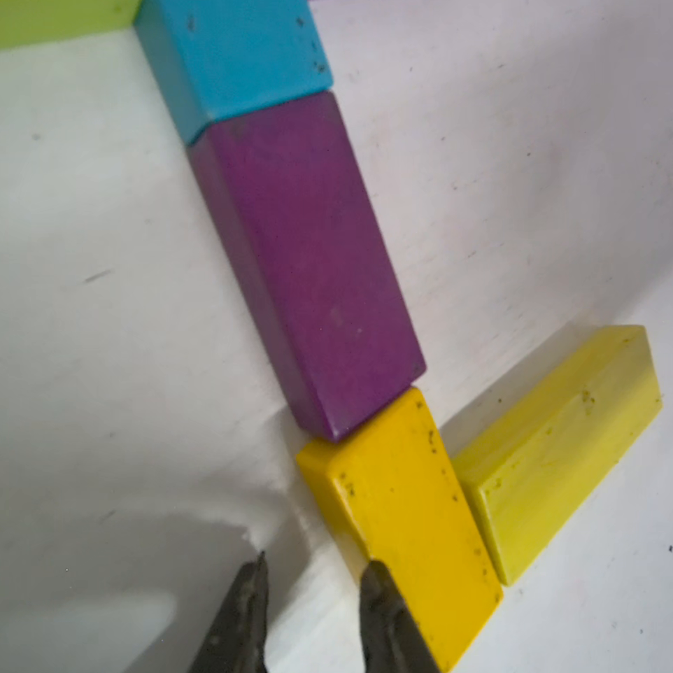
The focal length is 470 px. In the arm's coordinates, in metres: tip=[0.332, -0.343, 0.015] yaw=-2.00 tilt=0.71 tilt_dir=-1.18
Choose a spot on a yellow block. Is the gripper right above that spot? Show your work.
Yellow block: at (385, 487)
Going straight down, the gripper lands at: (296, 568)
Offset right in the image ≈ 0.015 m
Offset up in the image ≈ 0.017 m
Image right, in the arm's axes = (cos(yaw), sin(yaw)) = (cos(-2.00), sin(-2.00)) = (-0.416, -0.909)
Image up, in the arm's axes = (-sin(yaw), cos(yaw)) = (0.909, -0.416)
Move = offset right · image right + offset up · image up = 0.015 · (-0.416, -0.909) + 0.017 · (0.909, -0.416) = (0.009, -0.021) m
Target = tip + move = (0.332, -0.343) + (0.009, -0.021) = (0.341, -0.364) m
Length of the move = √(0.009² + (-0.021)²) = 0.023 m
Lined up (within 0.02 m)? 0.023 ≥ 0.02, so no
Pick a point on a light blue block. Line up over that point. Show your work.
Light blue block: at (227, 32)
Going straight down, the gripper lands at: (296, 568)
Offset right in the image ≈ -0.020 m
Offset up in the image ≈ 0.095 m
Image right, in the arm's axes = (cos(yaw), sin(yaw)) = (cos(-2.00), sin(-2.00)) = (-0.416, -0.909)
Image up, in the arm's axes = (-sin(yaw), cos(yaw)) = (0.909, -0.416)
Move = offset right · image right + offset up · image up = -0.020 · (-0.416, -0.909) + 0.095 · (0.909, -0.416) = (0.095, -0.021) m
Target = tip + move = (0.332, -0.343) + (0.095, -0.021) = (0.427, -0.364) m
Length of the move = √(0.095² + (-0.021)²) = 0.097 m
Lined up already (within 0.02 m)? 0.097 ≥ 0.02, so no
